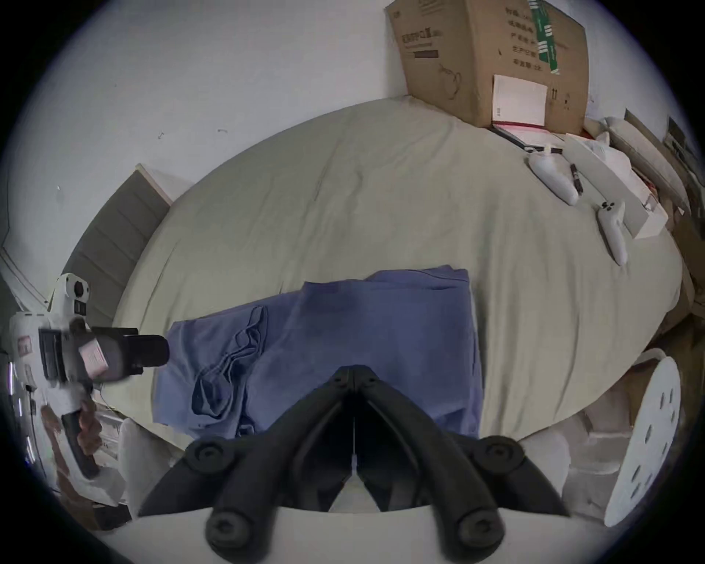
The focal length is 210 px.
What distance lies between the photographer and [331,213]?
30.7 cm

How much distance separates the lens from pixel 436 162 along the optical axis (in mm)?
316

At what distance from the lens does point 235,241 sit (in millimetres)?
352

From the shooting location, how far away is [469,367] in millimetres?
139

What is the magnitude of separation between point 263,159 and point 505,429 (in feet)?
2.80

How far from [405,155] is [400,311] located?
12.98 inches

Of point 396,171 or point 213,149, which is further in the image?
point 213,149

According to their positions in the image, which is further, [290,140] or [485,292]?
[290,140]

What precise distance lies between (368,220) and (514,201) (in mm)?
223

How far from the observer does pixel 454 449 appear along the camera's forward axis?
0.04 metres

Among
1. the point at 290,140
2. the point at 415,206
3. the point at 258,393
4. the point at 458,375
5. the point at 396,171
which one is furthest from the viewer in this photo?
the point at 290,140

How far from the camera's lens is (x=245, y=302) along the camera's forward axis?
0.26m

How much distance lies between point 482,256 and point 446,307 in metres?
0.09

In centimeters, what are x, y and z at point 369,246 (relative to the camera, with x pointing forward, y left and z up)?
(25.1, -2.1, 4.4)

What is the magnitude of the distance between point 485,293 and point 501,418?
11.9cm

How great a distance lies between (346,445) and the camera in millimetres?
79

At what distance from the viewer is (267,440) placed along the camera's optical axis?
0.05 meters

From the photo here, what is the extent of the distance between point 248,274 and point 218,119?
1008 millimetres

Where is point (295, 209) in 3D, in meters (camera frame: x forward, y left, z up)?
(0.342, 0.099, 0.127)

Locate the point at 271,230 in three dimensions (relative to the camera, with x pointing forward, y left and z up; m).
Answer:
(0.330, 0.137, 0.088)

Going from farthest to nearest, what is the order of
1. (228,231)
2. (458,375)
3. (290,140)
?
(290,140) > (228,231) > (458,375)

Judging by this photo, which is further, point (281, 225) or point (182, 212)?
point (182, 212)

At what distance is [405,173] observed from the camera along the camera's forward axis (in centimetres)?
31.6
